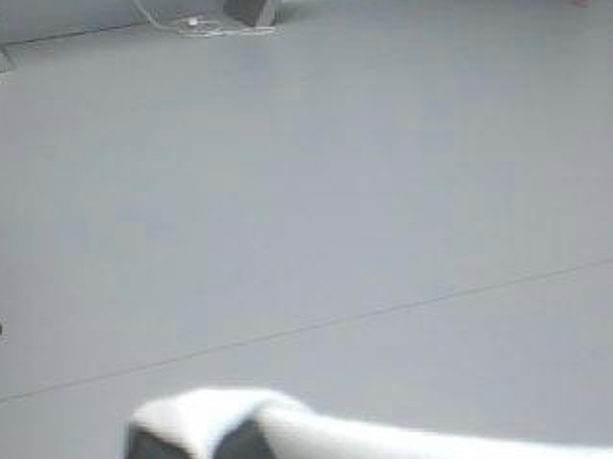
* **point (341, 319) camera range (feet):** 6.4
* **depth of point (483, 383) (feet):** 5.7
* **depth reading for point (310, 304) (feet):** 6.6
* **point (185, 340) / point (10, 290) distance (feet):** 1.7
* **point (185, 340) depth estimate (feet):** 6.4
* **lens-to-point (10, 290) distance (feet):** 7.2
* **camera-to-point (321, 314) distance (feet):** 6.5
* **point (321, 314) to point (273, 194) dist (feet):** 2.1
